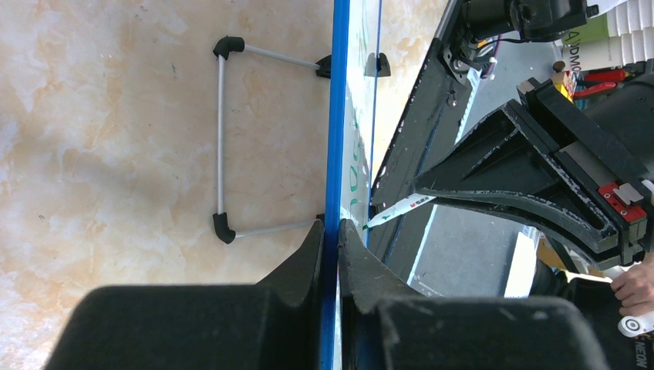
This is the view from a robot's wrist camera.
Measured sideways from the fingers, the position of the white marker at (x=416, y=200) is 2.5 inches to the right.
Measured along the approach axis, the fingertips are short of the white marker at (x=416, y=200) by 2.8 inches.
